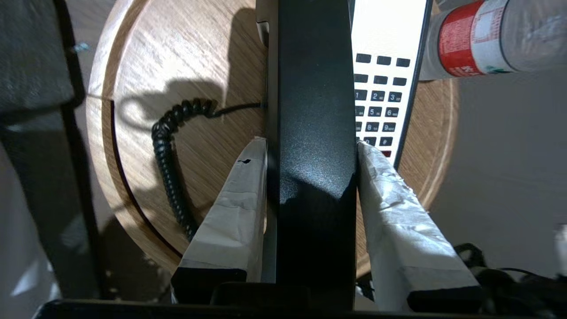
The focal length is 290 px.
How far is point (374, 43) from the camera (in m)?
0.24
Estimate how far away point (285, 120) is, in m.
0.10
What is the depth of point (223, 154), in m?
0.29
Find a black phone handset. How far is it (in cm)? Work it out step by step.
Location: (312, 110)
Edge pixels: (276, 154), (356, 154)
Size in pixels = 356 - 276 = 80 px
Real size ~ 2.8 cm
Distance from the camera = focal length * real size / size in pixels = 290 * 2.8 / 80 = 10.2 cm
